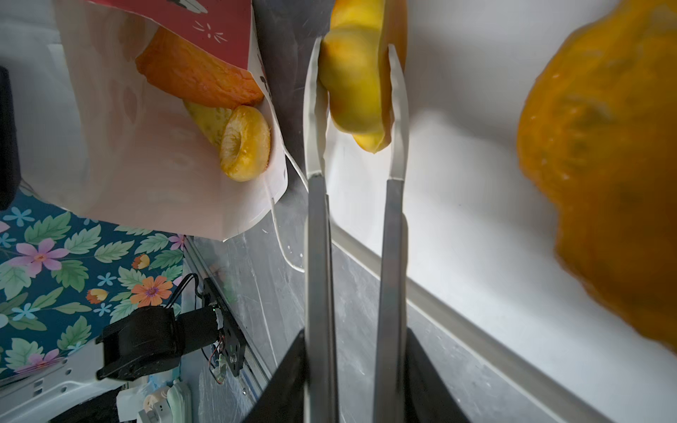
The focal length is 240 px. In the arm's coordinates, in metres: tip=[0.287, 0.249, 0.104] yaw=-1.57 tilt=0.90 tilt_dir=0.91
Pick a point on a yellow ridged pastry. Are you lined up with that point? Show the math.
Yellow ridged pastry: pixel (245, 141)
Where the gripper would land, going straight down: (445, 289)
Offset right in the image: about -0.191 m
Offset up in the image: about 0.118 m
Image right, in the arm's axes = (cos(yaw), sin(yaw)) = (cos(-1.57), sin(-1.57)) = (0.001, -1.000)
Image up, in the arm's axes = (-sin(yaw), cos(yaw)) = (1.000, 0.001)
Move = offset right * image right + offset up * image up = -0.191 * (0.001, -1.000) + 0.118 * (1.000, 0.001) = (0.118, 0.191) m
Target = tip + move = (0.287, 0.249) + (0.118, 0.191) = (0.405, 0.440) m
Length of the move = sqrt(0.118^2 + 0.191^2) = 0.225 m
Lined up (within 0.02 m)? 0.225 >= 0.02, so no
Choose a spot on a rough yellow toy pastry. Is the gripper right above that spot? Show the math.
Rough yellow toy pastry: pixel (598, 122)
Where the gripper would land, going straight down: (445, 289)
Offset right in the image: about 0.071 m
Offset up in the image: about 0.075 m
Image right, in the arm's axes = (cos(yaw), sin(yaw)) = (cos(-1.57), sin(-1.57)) = (0.001, -1.000)
Image up, in the arm's axes = (-sin(yaw), cos(yaw)) = (1.000, 0.001)
Move = offset right * image right + offset up * image up = 0.071 * (0.001, -1.000) + 0.075 * (1.000, 0.001) = (0.075, -0.071) m
Target = tip + move = (0.287, 0.249) + (0.075, -0.071) = (0.362, 0.178) m
Length of the move = sqrt(0.075^2 + (-0.071)^2) = 0.103 m
Lined up (within 0.02 m)? 0.103 >= 0.02, so no
